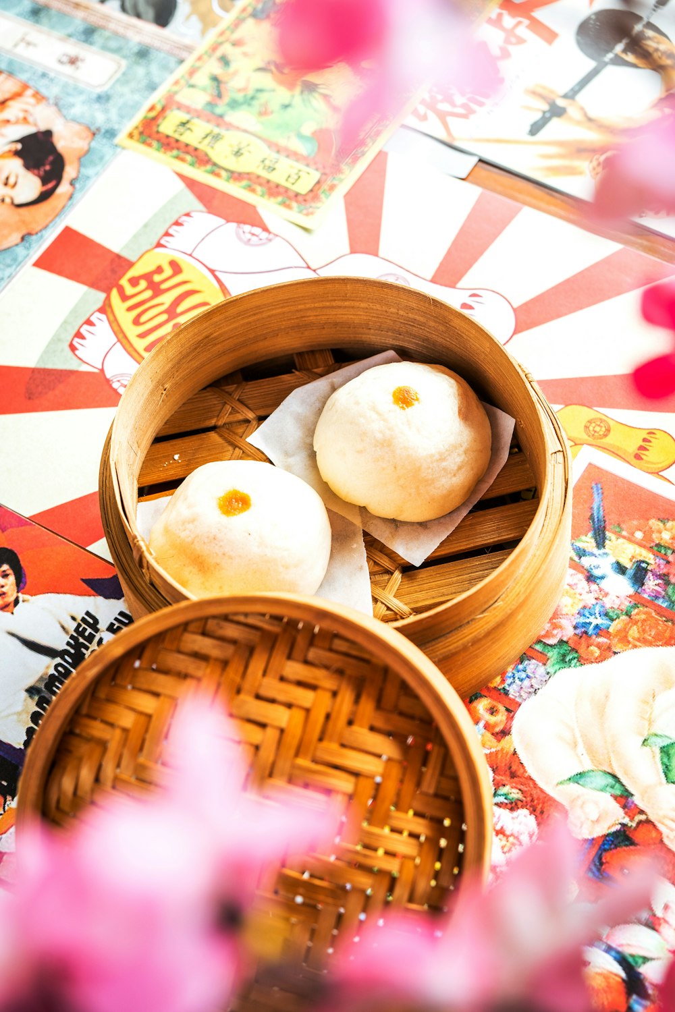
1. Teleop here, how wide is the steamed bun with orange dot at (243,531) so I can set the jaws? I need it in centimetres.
6.6 centimetres.
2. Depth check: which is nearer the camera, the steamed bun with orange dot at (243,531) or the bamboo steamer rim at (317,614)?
The bamboo steamer rim.
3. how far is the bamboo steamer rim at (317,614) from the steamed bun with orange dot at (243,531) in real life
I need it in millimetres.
90 millimetres.
